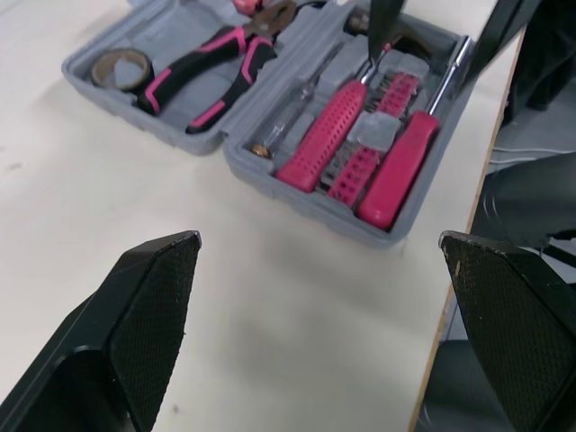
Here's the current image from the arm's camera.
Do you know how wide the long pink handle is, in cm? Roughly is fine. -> Just about 2 centimetres.
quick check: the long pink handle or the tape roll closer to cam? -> the long pink handle
